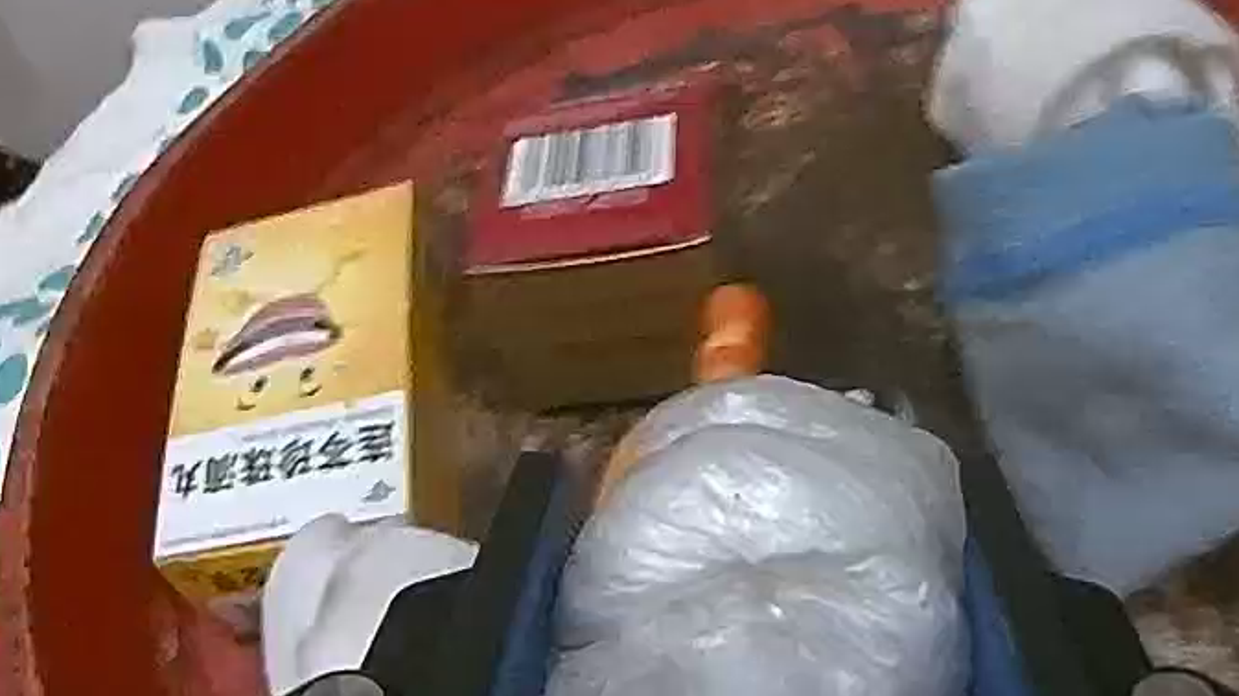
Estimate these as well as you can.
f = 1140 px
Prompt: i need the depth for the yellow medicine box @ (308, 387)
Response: It's about 0.195m away.

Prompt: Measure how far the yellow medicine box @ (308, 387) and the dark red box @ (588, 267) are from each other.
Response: Just about 0.058m.

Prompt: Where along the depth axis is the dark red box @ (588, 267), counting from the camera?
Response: I'd say 0.193m.

